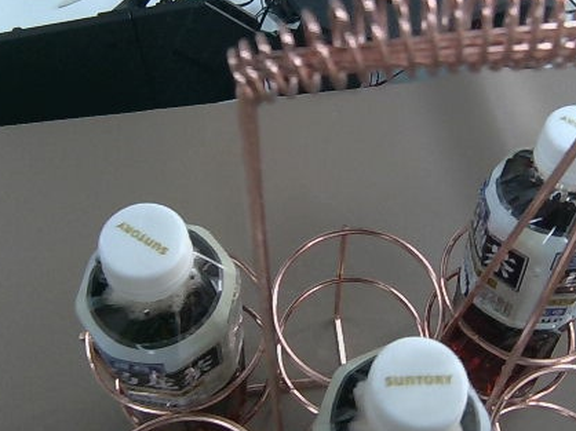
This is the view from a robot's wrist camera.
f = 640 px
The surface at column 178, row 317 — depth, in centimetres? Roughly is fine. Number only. 26
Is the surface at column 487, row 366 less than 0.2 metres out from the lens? Nope.
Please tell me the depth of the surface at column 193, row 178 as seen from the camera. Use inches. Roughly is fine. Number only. 20
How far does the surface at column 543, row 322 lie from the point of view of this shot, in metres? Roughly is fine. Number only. 0.29
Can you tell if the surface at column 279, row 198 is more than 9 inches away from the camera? Yep.
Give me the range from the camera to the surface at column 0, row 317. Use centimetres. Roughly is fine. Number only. 44
